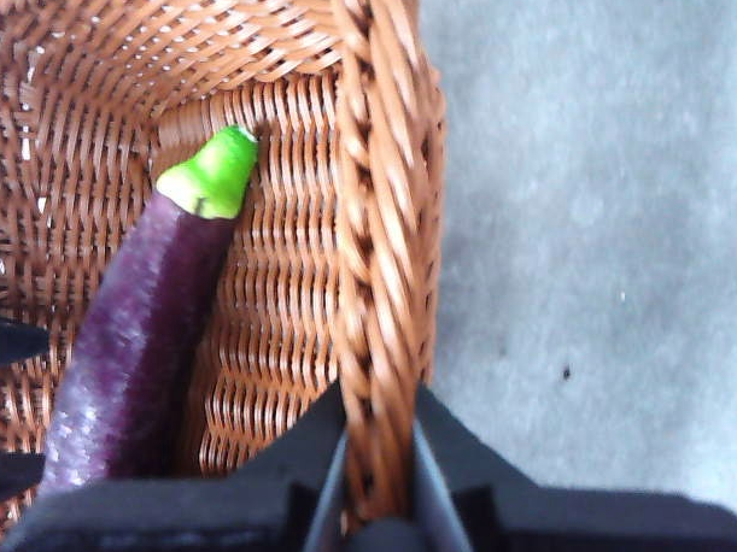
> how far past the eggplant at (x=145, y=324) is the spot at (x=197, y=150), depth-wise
About 32 millimeters further away.
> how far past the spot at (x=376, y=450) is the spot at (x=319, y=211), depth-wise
About 85 millimeters further away.
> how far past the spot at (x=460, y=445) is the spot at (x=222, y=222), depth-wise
About 100 millimeters further away.
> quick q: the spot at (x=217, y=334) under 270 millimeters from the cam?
yes
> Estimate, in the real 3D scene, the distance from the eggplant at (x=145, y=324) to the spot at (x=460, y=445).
Straight line: 132 millimeters.
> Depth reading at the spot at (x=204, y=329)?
Maybe 209 millimeters.
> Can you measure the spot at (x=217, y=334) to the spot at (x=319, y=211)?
Just about 65 millimeters.
